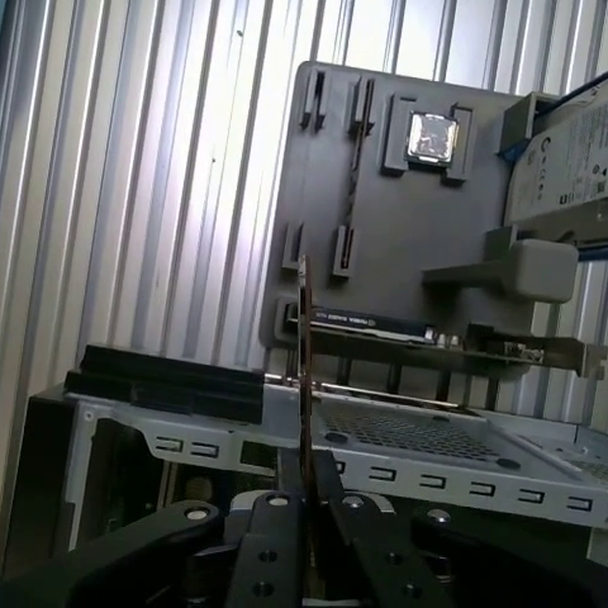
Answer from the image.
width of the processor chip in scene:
4 cm
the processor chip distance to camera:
36 cm
